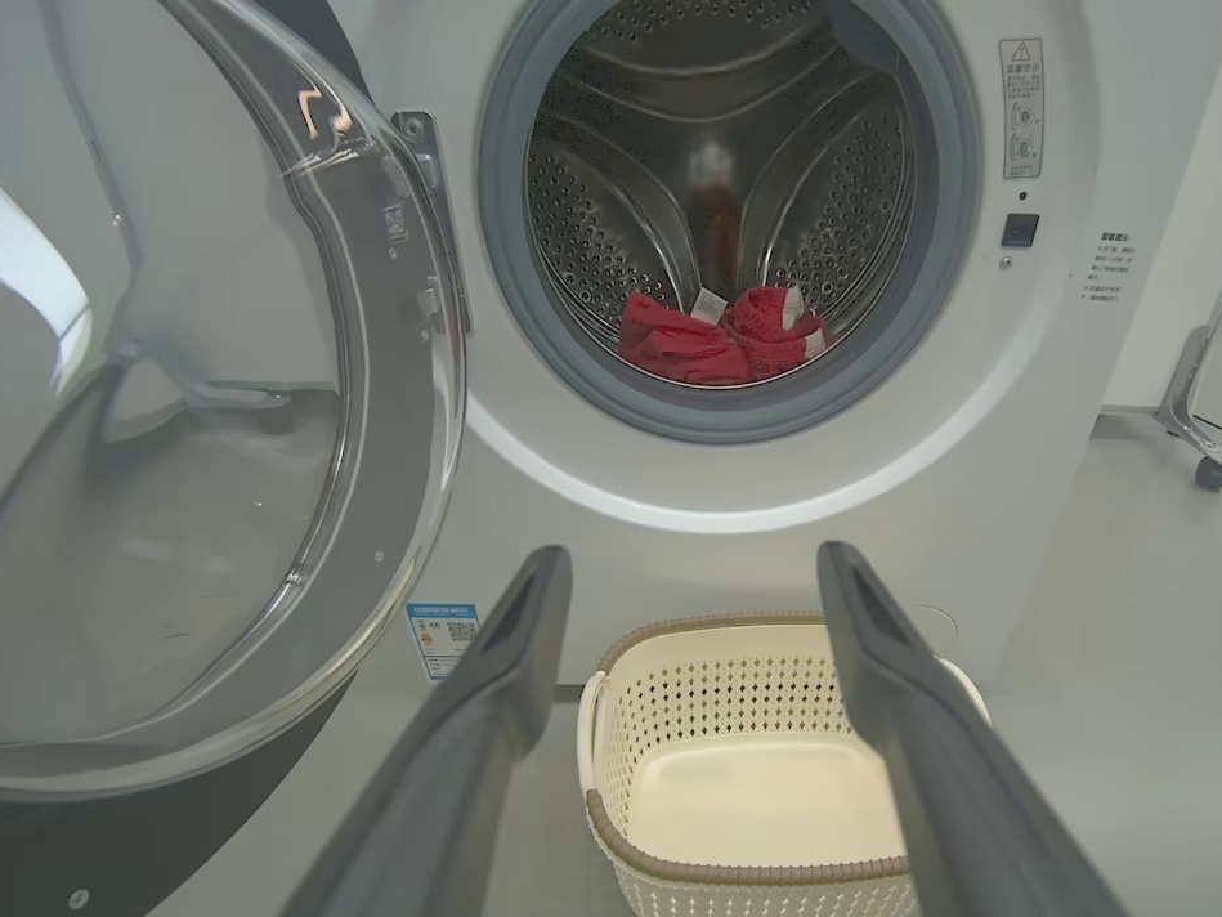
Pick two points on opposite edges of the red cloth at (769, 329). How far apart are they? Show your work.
Real size: about 6.4 cm
Endpoints: (742, 346), (807, 308)
Apparent size = sqrt((807 - 742)^2 + (346 - 308)^2) = 75 px
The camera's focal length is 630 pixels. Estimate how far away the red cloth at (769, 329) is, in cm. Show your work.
Depth = focal length * real size / apparent size = 630 * 6.4 / 75 = 53.8 cm
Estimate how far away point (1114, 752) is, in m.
0.600
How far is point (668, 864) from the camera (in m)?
0.354
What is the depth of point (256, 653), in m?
0.258
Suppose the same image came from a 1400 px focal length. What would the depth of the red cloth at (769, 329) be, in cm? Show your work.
Depth = focal length * real size / apparent size = 1400 * 6.4 / 75 = 119.5 cm
